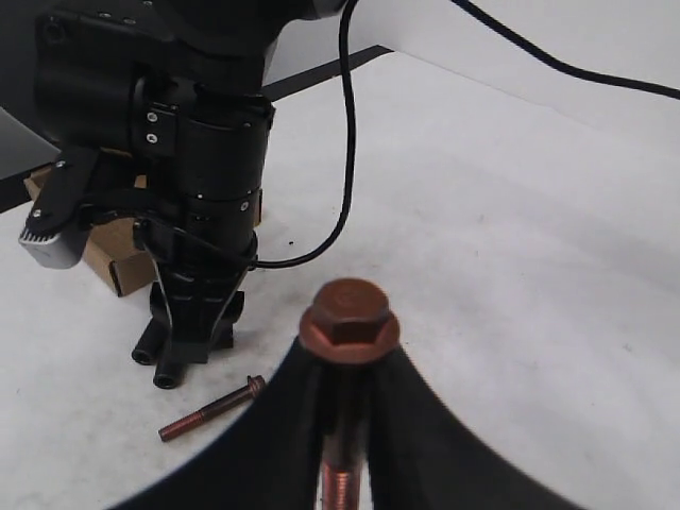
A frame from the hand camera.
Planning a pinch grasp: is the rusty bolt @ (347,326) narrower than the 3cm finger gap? Yes.
